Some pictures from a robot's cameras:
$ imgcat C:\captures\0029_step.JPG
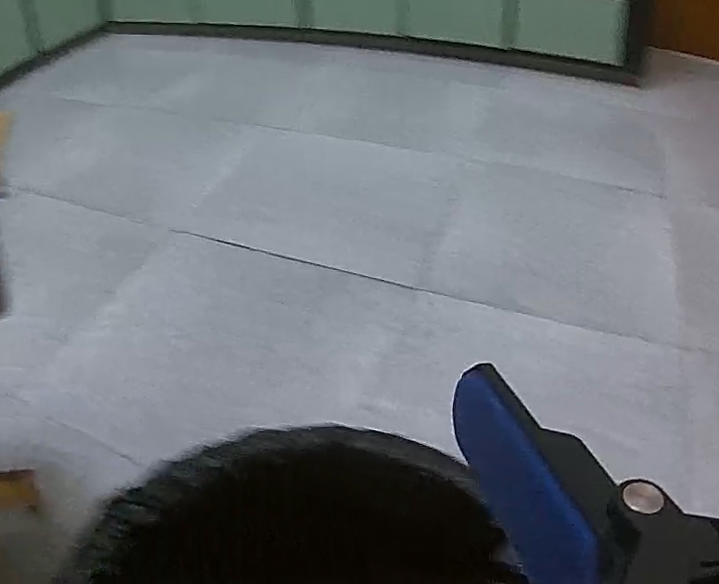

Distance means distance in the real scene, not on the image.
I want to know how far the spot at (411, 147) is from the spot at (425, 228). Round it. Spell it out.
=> Thirty-four centimetres.
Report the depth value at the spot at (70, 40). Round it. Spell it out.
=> Two hundred eight centimetres.
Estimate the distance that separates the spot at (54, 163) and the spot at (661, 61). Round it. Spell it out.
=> Two hundred ten centimetres.
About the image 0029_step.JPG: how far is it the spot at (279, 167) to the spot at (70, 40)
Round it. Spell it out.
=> One hundred thirty-eight centimetres.
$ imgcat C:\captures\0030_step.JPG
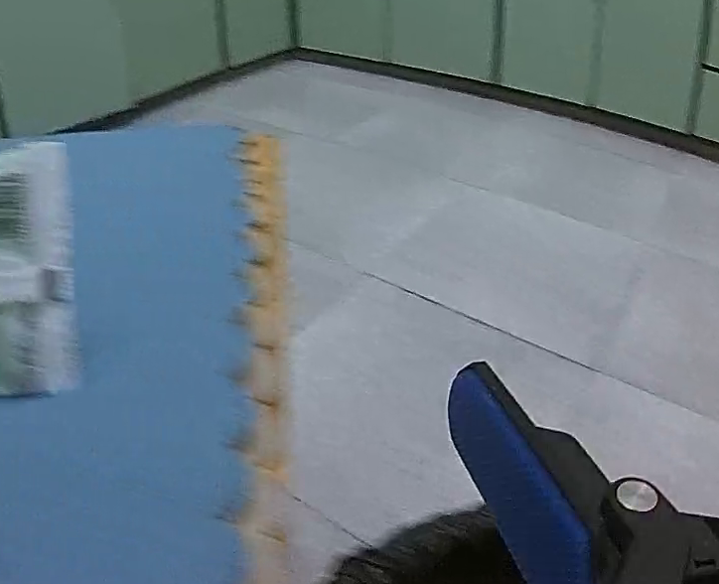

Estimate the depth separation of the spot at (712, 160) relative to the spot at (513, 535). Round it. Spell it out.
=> One hundred sixty-three centimetres.
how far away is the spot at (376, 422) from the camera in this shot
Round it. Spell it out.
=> Ninety-three centimetres.
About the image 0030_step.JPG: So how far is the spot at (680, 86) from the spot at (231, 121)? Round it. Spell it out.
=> One hundred forty-eight centimetres.
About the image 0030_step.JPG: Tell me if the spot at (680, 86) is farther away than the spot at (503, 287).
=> Yep.
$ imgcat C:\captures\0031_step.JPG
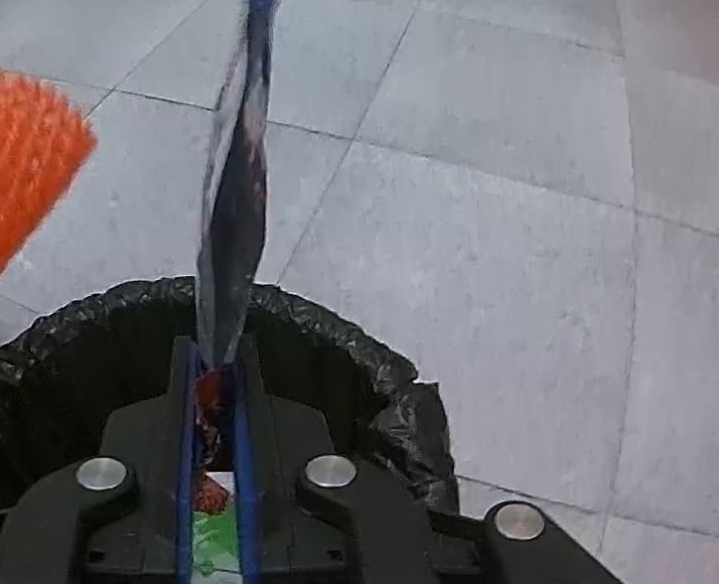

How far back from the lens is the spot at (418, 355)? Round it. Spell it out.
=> Seventy-seven centimetres.
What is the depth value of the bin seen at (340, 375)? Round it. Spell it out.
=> Forty-four centimetres.
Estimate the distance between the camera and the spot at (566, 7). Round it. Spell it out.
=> One hundred thirty-one centimetres.
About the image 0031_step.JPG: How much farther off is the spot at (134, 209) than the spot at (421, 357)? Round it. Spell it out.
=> Thirteen centimetres.
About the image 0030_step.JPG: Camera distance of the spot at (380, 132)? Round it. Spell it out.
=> One hundred eighty-three centimetres.
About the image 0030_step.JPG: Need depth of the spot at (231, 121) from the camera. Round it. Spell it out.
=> One hundred eighty-nine centimetres.
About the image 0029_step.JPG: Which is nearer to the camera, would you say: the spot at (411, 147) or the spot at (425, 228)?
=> The spot at (425, 228).
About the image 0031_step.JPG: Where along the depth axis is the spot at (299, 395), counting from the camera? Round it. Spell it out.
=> Forty-eight centimetres.
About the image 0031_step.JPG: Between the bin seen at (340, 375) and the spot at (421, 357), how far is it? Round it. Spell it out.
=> Thirty-four centimetres.
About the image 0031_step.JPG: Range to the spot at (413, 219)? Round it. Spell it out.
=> Ninety centimetres.
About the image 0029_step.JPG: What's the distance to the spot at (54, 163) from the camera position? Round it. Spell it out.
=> One hundred thirty-nine centimetres.
